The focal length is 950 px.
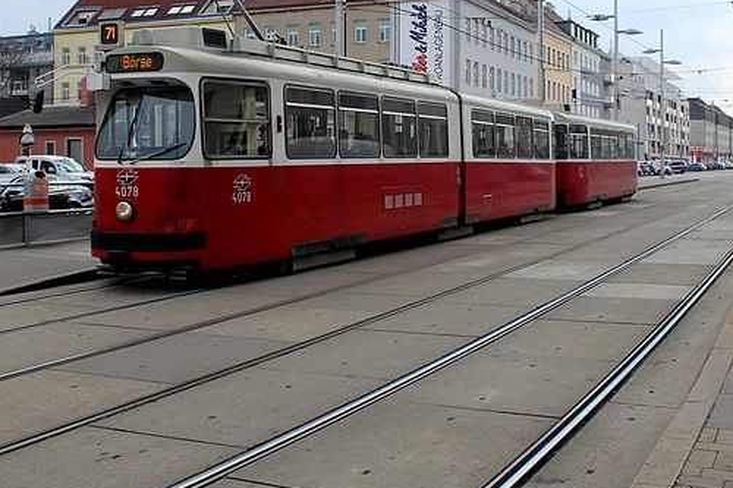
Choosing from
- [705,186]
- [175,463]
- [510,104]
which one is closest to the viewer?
[175,463]

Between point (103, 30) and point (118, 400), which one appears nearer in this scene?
point (118, 400)

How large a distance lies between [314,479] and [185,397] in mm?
2015

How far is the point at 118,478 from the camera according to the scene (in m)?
5.16

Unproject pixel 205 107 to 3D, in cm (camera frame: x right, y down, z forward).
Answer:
(-202, -172, 1194)

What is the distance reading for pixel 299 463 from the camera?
17.7 feet

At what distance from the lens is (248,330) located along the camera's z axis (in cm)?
942

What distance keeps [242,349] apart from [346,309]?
2.38m

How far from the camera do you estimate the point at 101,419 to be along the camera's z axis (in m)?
6.30

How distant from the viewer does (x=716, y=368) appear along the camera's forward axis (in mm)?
7392

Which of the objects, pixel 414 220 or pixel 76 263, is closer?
pixel 76 263

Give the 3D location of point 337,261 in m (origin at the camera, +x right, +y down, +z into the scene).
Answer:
(-0.47, 0.28, 15.66)

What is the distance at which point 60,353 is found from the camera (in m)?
8.36

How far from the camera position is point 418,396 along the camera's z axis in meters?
6.91

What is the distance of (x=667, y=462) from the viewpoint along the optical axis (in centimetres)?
505

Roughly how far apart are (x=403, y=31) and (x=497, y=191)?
46600mm

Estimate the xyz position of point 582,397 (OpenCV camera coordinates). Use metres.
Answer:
(1.54, 1.09, 6.85)

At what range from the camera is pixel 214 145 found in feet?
39.6

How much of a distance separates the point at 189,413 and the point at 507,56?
73.3 metres

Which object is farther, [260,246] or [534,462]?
[260,246]

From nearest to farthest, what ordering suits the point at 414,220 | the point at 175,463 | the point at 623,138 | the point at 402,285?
the point at 175,463
the point at 402,285
the point at 414,220
the point at 623,138

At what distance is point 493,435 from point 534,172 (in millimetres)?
19498

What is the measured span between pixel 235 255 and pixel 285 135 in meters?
1.94
